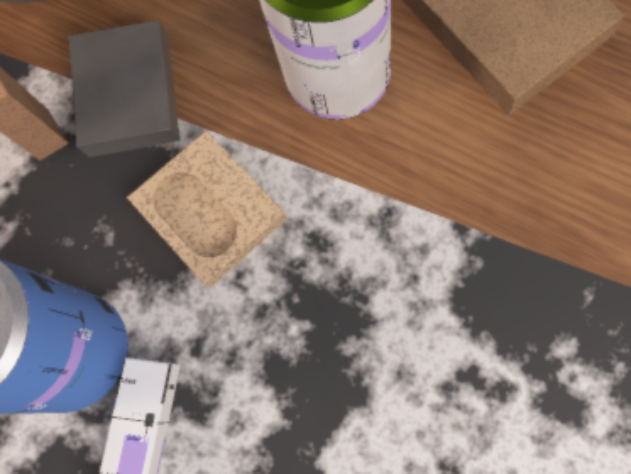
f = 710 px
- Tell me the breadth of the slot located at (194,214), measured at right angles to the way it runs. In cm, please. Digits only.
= 3
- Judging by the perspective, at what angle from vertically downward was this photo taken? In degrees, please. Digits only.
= 15
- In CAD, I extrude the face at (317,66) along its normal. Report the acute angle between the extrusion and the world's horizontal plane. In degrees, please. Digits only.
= 0
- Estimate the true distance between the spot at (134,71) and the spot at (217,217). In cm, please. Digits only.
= 10
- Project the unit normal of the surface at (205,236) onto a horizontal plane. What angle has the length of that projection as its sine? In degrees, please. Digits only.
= 0
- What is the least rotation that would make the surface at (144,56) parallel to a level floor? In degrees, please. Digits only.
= 0
